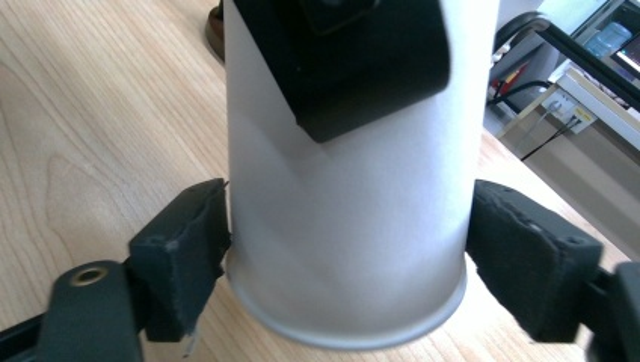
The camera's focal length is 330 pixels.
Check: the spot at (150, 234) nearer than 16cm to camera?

yes

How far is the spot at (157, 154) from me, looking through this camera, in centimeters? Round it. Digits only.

16

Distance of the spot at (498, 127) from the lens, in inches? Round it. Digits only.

119

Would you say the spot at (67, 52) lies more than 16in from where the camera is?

no

